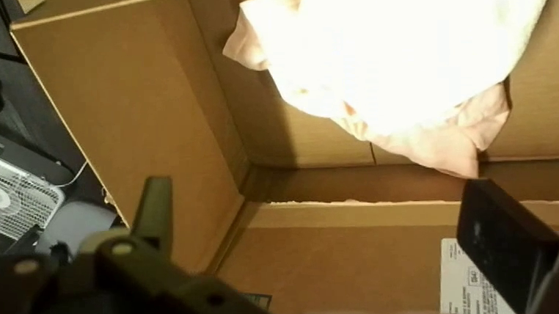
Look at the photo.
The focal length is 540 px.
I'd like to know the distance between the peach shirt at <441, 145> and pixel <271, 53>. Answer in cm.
Roughly 21.3 cm in a straight line.
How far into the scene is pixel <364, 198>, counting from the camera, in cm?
64.5 cm, roughly.
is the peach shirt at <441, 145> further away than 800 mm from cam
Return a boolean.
False
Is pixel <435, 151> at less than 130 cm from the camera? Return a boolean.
True
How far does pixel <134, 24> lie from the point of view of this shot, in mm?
About 500 mm from the camera.
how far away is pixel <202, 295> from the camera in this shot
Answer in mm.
The depth is 94 mm.
